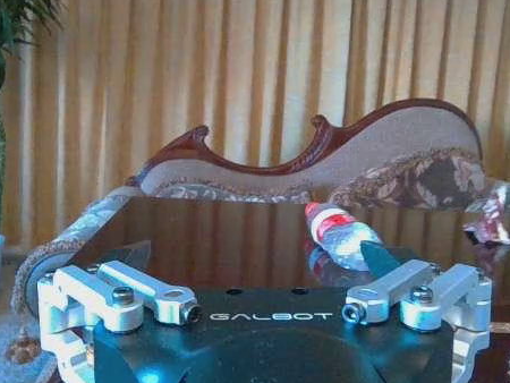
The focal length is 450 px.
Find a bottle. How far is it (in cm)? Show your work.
Position in the image: (339, 233)
Edge pixels: (327, 251), (351, 215)
Size in the image = √((351 - 327)² + (251 - 215)²) = 43 px
Real size ≈ 6.5 cm
Depth = focal length × real size / size in the image = 450 × 6.5 / 43 = 68.0 cm
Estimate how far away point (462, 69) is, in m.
2.69
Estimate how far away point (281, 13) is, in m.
2.60
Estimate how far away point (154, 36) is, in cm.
257.5
